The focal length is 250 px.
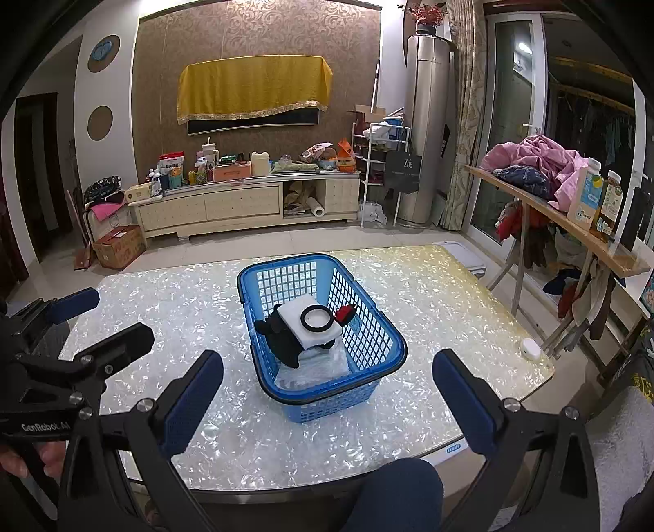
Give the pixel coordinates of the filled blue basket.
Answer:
[286, 268]

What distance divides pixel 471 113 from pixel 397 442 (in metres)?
2.334

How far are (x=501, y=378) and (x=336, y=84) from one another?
2.254 meters

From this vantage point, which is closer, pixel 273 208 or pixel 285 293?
pixel 285 293

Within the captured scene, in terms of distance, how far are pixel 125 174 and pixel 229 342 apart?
220.7 cm

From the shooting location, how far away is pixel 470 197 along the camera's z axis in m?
2.058

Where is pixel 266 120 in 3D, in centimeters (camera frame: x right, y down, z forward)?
(-50.2, -127.8, 168.5)

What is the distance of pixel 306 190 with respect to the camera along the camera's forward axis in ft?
6.883

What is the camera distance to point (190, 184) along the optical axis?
161.4 centimetres

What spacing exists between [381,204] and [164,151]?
2.039 meters

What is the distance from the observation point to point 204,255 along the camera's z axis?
158.6 cm

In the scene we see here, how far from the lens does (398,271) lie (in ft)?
2.356

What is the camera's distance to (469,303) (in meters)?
0.614

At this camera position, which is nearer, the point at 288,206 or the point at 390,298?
the point at 390,298

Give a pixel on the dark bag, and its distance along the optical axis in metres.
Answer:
(403, 169), 1.858 metres

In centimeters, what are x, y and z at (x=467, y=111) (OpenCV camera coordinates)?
(117.4, -141.2, 151.8)

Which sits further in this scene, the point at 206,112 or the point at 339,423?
the point at 206,112

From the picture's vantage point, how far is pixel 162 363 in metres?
0.412

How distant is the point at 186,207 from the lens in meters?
1.636
